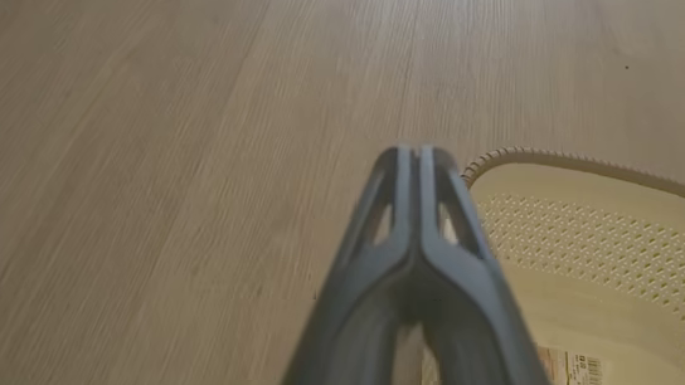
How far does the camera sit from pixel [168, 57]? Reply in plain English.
Approximately 71.2 centimeters.

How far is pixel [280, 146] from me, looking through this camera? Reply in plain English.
66.0 centimeters or so.

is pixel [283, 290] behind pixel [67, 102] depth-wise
no

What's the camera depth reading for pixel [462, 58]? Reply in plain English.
76.5 centimeters or so.

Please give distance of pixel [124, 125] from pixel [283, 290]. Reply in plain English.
It's about 24.3 centimeters.

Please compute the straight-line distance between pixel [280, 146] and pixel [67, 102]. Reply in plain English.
About 21.9 centimeters.

